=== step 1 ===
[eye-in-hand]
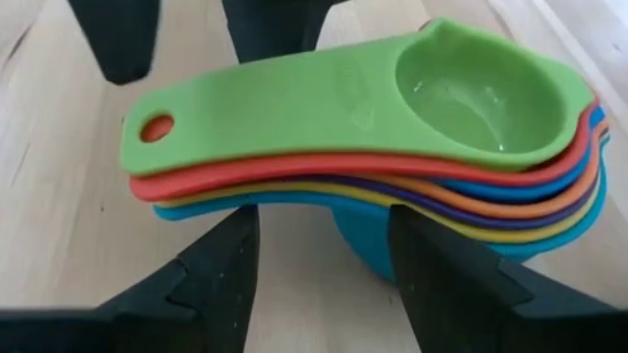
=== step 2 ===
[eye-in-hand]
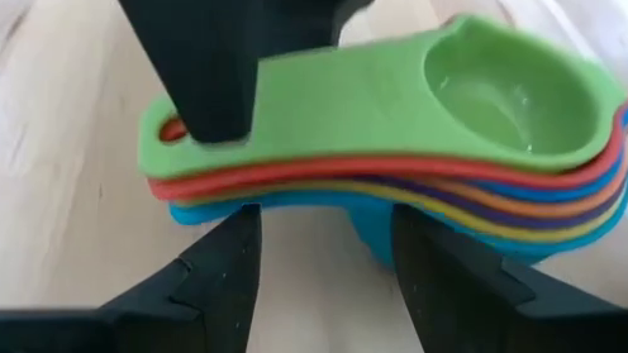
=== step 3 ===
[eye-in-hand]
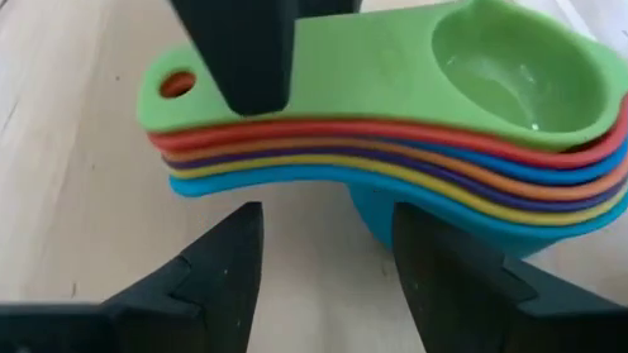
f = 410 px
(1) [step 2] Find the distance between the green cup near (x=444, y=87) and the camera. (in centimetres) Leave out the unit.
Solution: 12.6
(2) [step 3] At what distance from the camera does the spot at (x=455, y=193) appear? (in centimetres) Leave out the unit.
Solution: 10.1
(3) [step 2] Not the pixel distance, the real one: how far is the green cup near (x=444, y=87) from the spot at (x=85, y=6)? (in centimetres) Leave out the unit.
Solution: 19.9
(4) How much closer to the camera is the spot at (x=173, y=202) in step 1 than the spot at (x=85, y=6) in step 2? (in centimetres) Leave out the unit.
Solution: 11.0
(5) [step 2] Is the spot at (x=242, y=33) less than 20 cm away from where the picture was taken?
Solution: yes
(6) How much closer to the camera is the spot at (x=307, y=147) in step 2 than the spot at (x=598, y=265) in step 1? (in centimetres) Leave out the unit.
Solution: 7.9
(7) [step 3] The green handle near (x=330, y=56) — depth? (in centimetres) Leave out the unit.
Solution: 10.1
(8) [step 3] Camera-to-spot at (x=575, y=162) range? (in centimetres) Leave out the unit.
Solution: 9.4
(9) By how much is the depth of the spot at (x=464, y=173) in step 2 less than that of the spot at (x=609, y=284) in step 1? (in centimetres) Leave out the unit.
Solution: 7.4
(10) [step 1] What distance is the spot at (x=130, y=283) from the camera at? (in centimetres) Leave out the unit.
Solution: 14.7
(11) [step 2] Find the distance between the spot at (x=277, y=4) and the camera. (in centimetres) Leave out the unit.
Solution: 15.7
